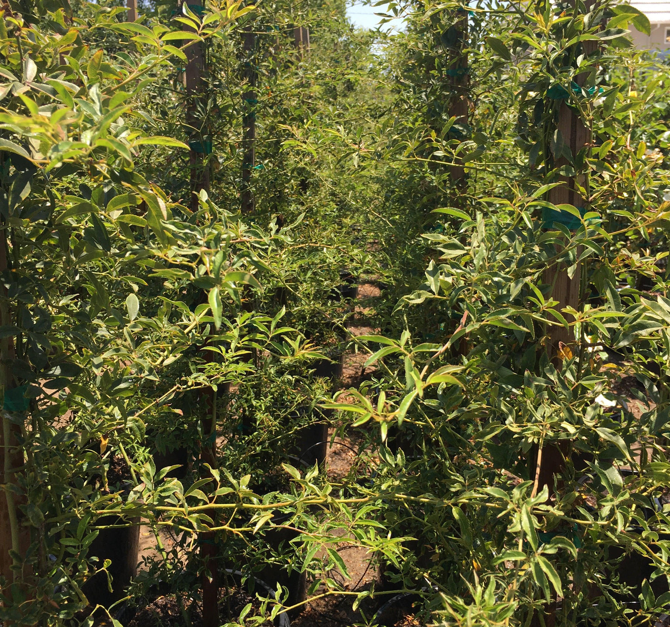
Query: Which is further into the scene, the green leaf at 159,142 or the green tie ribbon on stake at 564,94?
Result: green tie ribbon on stake
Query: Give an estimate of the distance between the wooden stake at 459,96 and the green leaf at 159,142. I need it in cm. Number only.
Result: 77.9
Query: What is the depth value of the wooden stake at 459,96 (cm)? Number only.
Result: 151.0
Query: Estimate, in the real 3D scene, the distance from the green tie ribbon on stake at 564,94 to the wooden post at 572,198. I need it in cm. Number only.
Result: 13.0
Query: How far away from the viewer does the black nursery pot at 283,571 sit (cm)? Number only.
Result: 154.5
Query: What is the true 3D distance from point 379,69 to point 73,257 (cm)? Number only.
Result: 97.2
